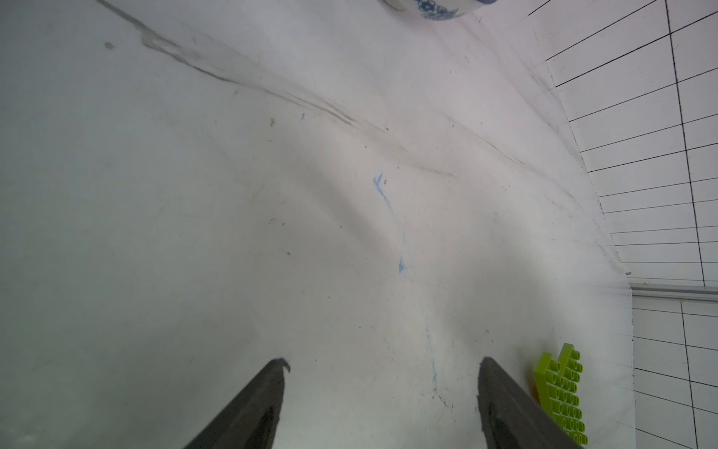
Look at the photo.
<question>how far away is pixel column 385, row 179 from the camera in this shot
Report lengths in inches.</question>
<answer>6.4 in</answer>
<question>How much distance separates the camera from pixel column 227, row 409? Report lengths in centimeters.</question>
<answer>7.0 cm</answer>
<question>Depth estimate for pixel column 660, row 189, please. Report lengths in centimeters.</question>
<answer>50.0 cm</answer>
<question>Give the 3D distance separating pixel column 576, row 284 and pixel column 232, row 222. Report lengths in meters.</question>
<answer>0.526 m</answer>
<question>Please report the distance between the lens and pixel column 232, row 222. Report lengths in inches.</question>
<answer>4.1 in</answer>
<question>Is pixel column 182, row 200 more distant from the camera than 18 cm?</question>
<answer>no</answer>
